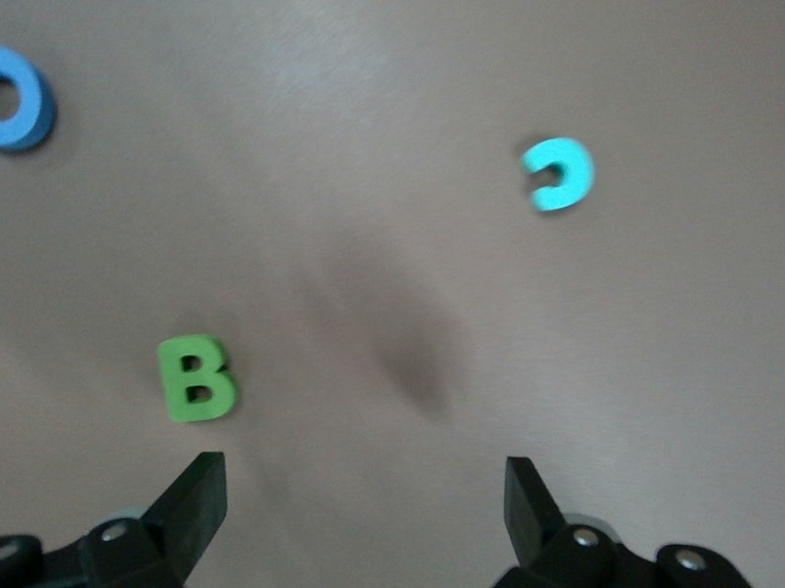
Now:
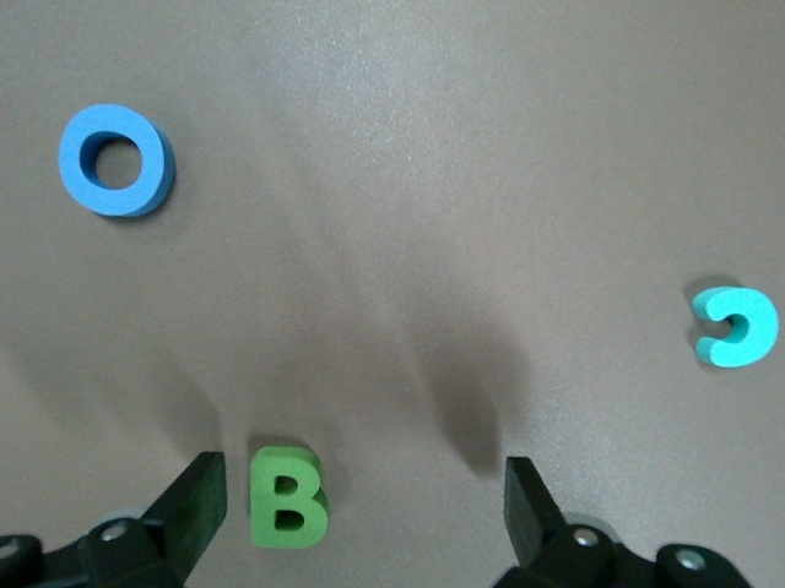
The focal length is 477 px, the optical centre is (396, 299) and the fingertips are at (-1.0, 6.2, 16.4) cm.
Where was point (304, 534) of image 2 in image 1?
[214, 405]
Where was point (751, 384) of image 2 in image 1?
[586, 221]
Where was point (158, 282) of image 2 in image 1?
[54, 203]
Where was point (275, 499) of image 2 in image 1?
[184, 376]
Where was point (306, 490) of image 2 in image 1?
[209, 366]
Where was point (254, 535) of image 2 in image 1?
[170, 413]
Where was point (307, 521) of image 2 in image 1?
[215, 393]
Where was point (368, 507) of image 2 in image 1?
[278, 388]
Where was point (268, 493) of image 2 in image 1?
[177, 372]
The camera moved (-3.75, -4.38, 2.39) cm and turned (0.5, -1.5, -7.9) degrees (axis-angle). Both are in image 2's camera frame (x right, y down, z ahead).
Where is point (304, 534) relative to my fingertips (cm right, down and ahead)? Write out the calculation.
Same point in image 1: (214, 405)
Lens distortion: small
Without the rotation = (214, 405) rotated by (-0.5, 1.5, 7.9) degrees = (215, 383)
Shift in y = 383 − 534 = -151 px
Pixels from centre = 383 − 299 = 84 px
Depth = (focal length × move down − pixels from centre × move ahead) / shift = (477 × (-4.38) − 84 × 2.39) / (-151) = (-2089.26 − 200.76) / (-151) = -2290.02 / (-151) = 15.2 cm
Right of the camera = (x − centre x) × depth / focal length = (304 − 396) × 15.2 / 477 = -2.9 cm
Down from the camera = (y − centre y) × depth / focal length = (534 − 299) × 15.2 / 477 = 7.5 cm
Offset = (right, down, depth) − fingertips = (-2.9, 7.5, 15.2) − (-1.0, 6.2, 16.4) = (-1.9, 1.3, -1.2) cm
Would the fingertips close on that exact spot? maybe
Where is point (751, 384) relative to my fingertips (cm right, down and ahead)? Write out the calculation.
Same point in image 1: (586, 221)
Lens distortion: small
Without the rotation = (586, 221) rotated by (-0.5, 1.5, 7.9) degrees = (609, 252)
Shift in x = 609 − 751 = -142 px
Pixels from centre = 609 − 396 = 213 px
Depth = (focal length × move right − pixels from centre × move ahead) / shift = (477 × (-3.75) − 213 × 2.39) / (-142) = (-1788.75 − 509.07) / (-142) = -2297.82 / (-142) = 16.2 cm
Right of the camera = (x − centre x) × depth / focal length = (751 − 396) × 16.2 / 477 = 12.1 cm
Down from the camera = (y − centre y) × depth / focal length = (384 − 299) × 16.2 / 477 = 2.9 cm
Offset = (right, down, depth) − fingertips = (12.1, 2.9, 16.2) − (-1.0, 6.2, 16.4) = (13.1, -3.3, -0.2) cm
Would the fingertips close on that exact spot? no
